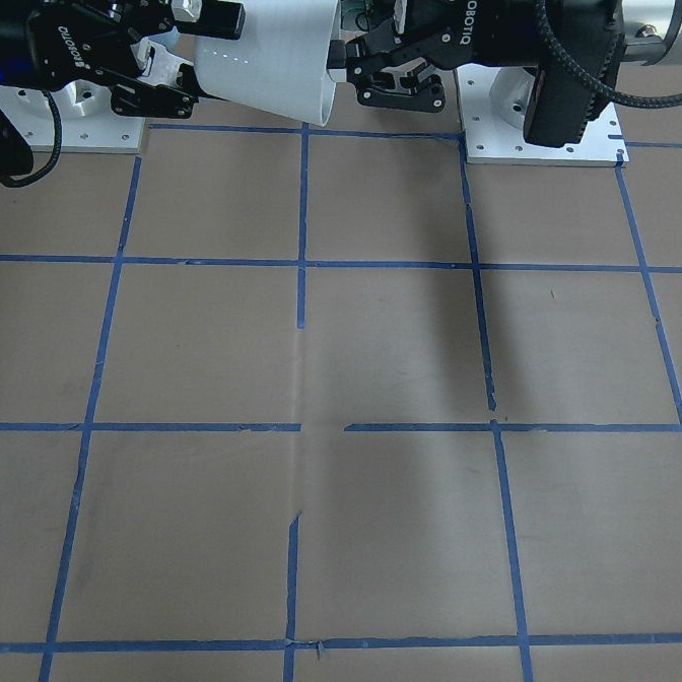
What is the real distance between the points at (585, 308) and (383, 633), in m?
0.492
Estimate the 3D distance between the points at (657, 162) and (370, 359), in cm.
56.7
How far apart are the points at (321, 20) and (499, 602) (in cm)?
61.8
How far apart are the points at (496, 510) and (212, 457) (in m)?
0.336
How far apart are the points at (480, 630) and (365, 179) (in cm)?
62.6
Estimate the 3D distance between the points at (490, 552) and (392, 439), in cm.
16.9
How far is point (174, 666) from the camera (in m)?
0.715
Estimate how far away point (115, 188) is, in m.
1.023
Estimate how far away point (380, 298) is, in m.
0.946
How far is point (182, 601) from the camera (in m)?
0.746
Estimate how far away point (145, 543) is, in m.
0.774
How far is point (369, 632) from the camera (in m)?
0.743
